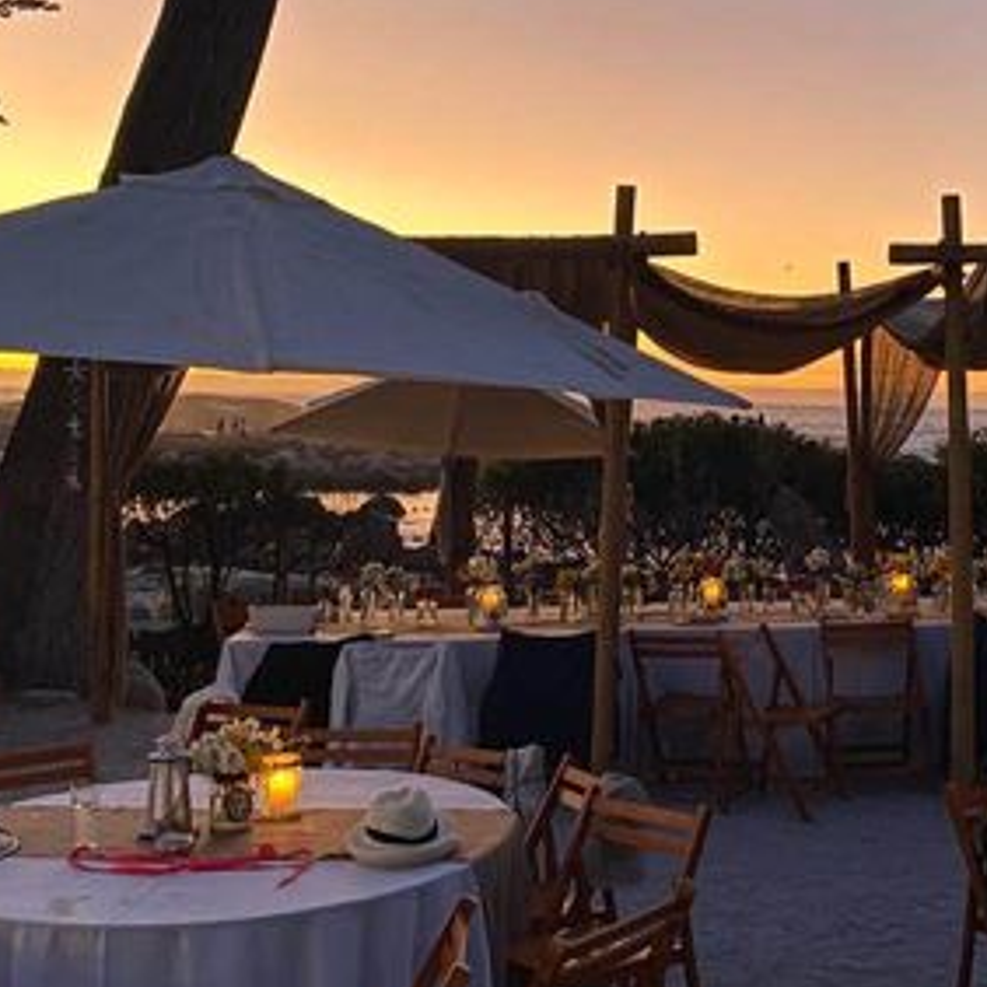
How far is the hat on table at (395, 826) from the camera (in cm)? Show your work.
Opposite edges: (348, 841), (457, 841)
True size ~ 25.9 cm
Size in the image = 457 - 348 = 109 px
Focal length ~ 1780 px
Distance from the camera = focal length * true size / size in the image = 1780 * 25.9 / 109 = 423.0 cm
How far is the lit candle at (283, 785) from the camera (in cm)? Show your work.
Opposite edges: (280, 751), (280, 819)
True size ~ 17.9 cm
Size in the image = 819 - 751 = 68 px
Distance from the camera = focal length * true size / size in the image = 1780 * 17.9 / 68 = 468.6 cm
